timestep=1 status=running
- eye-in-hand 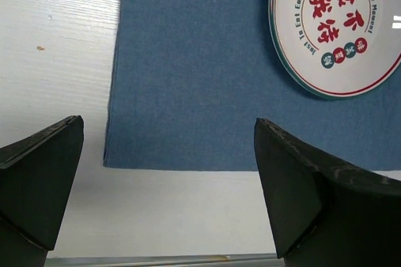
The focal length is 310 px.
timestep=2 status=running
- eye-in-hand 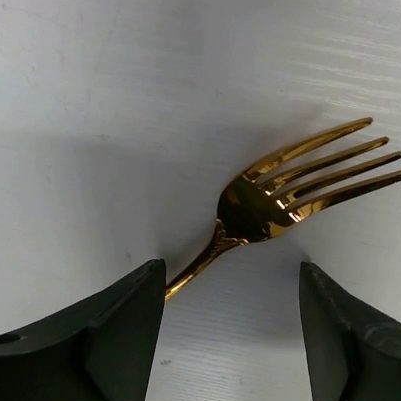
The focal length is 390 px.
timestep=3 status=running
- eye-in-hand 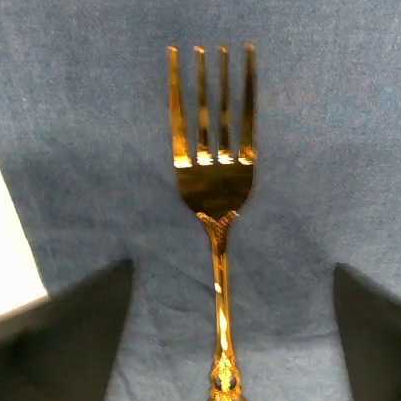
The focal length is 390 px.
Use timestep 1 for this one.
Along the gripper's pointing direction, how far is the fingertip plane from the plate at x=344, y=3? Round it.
0.22 meters
